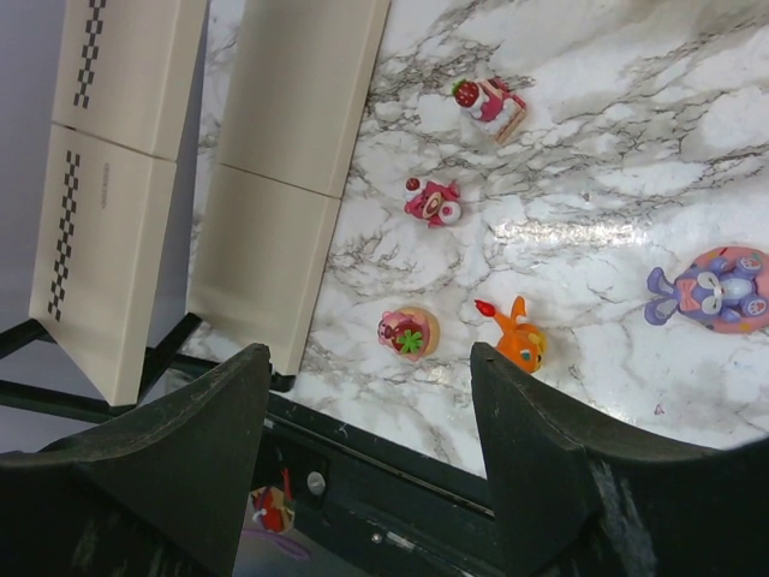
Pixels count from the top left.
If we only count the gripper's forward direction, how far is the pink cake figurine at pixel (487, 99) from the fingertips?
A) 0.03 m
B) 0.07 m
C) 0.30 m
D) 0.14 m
C)
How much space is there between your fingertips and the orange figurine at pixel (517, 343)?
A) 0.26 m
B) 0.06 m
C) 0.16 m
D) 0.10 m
A)
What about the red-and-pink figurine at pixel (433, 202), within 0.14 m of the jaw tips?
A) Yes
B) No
B)
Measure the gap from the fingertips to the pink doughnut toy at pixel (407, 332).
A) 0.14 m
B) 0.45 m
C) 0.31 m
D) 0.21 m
C)
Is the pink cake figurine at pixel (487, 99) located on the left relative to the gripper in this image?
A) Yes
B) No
B)
